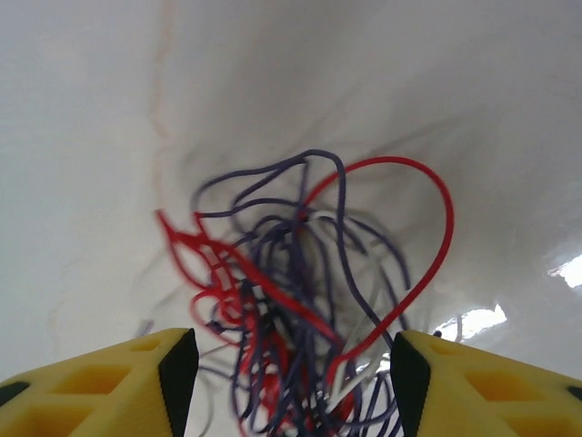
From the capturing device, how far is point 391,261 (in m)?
0.119

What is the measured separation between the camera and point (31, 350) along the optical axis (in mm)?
212

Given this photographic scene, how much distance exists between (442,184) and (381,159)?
0.064 ft

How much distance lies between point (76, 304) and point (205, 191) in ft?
0.352

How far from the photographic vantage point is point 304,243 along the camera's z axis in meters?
0.128

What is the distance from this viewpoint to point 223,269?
0.467ft

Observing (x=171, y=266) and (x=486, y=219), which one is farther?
(x=171, y=266)

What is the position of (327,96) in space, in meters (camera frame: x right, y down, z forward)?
(0.012, -0.038, 0.112)

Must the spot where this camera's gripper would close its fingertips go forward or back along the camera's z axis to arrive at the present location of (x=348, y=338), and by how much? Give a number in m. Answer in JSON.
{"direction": "forward", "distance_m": 0.036}

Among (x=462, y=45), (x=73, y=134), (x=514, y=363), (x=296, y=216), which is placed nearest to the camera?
(x=514, y=363)

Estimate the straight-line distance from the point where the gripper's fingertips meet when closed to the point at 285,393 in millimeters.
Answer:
51

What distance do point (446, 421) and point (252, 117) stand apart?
0.101 m

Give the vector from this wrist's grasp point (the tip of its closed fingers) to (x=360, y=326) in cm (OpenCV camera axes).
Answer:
(2.4, 0.5, 3.4)

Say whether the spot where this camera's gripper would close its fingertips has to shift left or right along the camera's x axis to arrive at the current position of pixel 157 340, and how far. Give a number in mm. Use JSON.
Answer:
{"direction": "left", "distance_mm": 32}

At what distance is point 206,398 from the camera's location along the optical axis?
6.65 inches

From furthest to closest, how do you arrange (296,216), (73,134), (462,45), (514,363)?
(73,134) → (296,216) → (462,45) → (514,363)

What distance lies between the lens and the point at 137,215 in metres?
0.153

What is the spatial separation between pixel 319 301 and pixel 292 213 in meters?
0.034

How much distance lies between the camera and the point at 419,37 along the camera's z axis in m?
0.099

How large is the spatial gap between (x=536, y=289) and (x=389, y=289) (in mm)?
43

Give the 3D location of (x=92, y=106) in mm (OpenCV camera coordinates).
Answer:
(-81, -46, 146)

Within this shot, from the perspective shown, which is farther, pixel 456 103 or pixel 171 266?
pixel 171 266

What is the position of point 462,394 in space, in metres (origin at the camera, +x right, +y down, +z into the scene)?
(0.029, 0.030, 0.060)

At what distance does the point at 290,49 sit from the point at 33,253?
6.69 inches

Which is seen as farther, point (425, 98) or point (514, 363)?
point (425, 98)

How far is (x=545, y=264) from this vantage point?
0.103 meters

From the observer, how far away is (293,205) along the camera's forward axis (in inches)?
4.93
